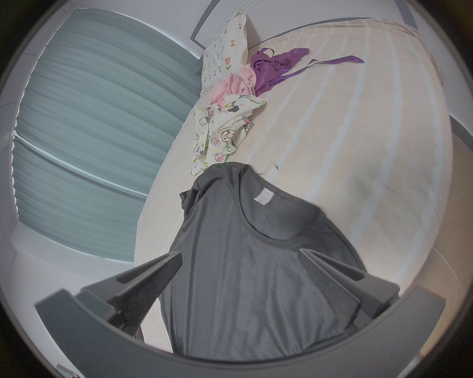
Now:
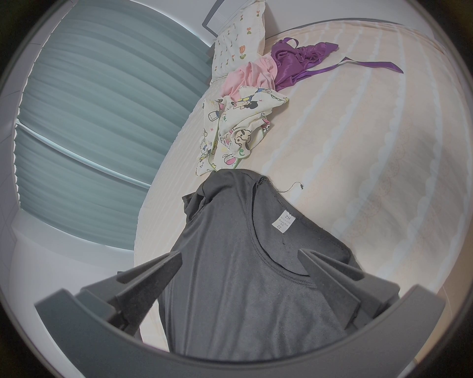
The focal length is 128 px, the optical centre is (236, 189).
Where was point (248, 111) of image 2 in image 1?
[232, 114]
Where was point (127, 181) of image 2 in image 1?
[124, 192]
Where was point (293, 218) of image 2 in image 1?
[272, 193]
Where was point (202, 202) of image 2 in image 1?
[197, 196]
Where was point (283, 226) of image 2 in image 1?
[264, 200]
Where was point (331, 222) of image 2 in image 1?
[303, 191]
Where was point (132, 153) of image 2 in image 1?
[129, 164]
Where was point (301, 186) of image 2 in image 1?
[277, 167]
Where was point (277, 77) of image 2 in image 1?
[256, 84]
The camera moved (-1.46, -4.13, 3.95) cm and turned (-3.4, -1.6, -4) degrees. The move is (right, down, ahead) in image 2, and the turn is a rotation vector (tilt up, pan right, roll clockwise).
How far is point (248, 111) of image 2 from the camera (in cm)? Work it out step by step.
In image 1: (232, 114)
Lens distortion: too large to triangulate
Depth ~ 23.3 cm
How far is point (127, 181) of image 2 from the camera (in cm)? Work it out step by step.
In image 1: (124, 192)
Lens distortion: too large to triangulate
Depth ~ 131.2 cm
